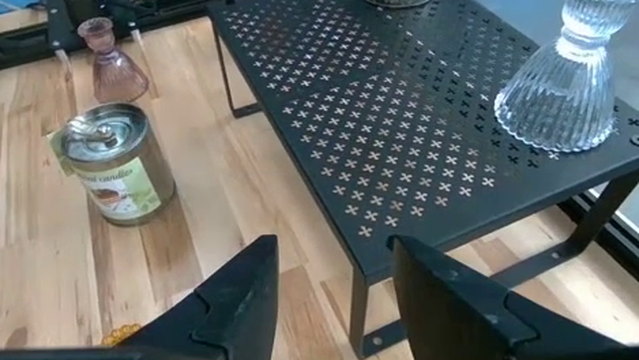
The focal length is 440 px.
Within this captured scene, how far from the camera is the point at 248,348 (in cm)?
7.0

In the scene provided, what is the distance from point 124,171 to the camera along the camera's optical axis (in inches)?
14.24

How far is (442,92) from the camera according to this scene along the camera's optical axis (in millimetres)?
312

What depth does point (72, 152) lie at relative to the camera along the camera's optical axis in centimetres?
35.2

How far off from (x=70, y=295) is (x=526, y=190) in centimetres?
35.7

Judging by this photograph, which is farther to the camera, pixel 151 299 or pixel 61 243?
pixel 61 243

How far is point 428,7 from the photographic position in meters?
0.391

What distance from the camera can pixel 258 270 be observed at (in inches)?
3.25

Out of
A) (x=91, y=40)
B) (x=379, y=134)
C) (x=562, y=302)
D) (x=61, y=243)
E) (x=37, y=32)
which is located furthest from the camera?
(x=37, y=32)

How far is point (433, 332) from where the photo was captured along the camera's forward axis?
8.3cm

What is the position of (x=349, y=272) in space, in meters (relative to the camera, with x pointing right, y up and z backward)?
(0.025, -0.076, -0.370)

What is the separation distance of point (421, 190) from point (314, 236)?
162mm

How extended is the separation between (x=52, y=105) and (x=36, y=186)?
5.40 inches

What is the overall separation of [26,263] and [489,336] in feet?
1.424

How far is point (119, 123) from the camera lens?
14.86 inches

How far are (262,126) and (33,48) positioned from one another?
1.207 ft

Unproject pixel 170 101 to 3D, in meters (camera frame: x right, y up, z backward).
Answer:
(-0.182, 0.096, -0.533)

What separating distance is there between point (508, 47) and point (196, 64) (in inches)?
15.53

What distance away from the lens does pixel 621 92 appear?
180.2 cm

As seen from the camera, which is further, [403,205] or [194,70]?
[194,70]

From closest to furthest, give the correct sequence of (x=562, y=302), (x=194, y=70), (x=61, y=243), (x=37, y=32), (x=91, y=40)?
(x=562, y=302), (x=61, y=243), (x=91, y=40), (x=194, y=70), (x=37, y=32)

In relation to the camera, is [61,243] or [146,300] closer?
[146,300]

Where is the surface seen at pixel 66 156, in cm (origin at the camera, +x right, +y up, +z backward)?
(-20.6, 1.9, -34.9)
